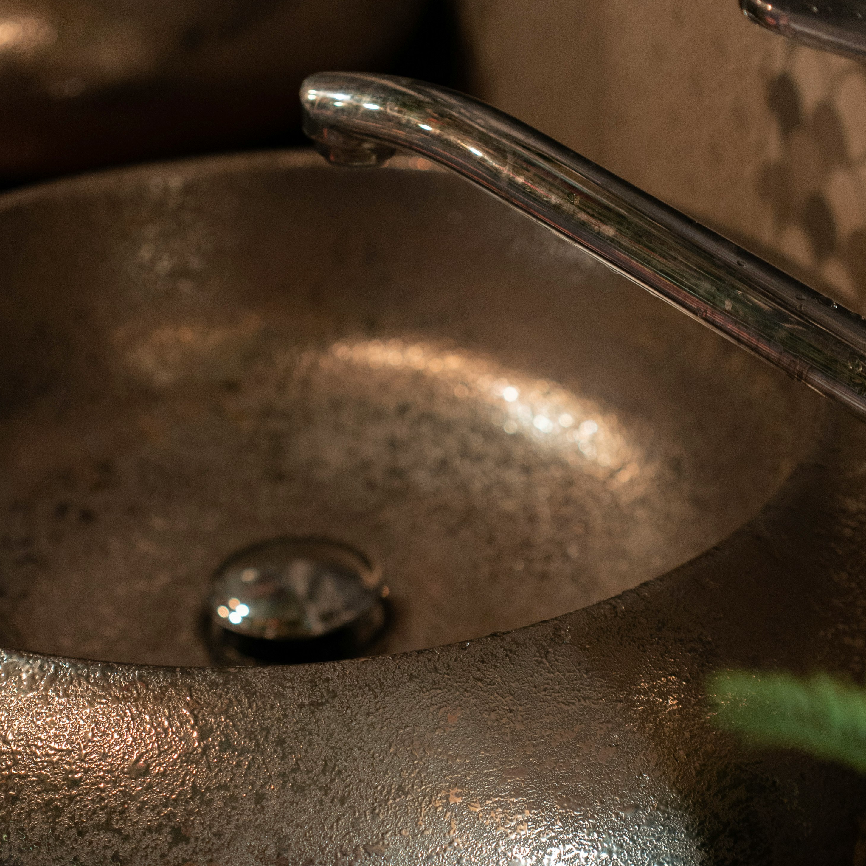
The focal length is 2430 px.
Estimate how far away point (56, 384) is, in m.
0.951
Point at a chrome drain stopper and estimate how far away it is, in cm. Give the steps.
Location: (295, 603)
Edges: (206, 615), (386, 589)
Apparent span = √((386 - 206)² + (615 - 589)²) = 182 px
Real span ≈ 6.3 cm
Distance from the camera = focal length × real span / apparent span = 2430 × 6.3 / 182 = 84.1 cm
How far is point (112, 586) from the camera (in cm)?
88.3
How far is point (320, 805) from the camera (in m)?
0.644
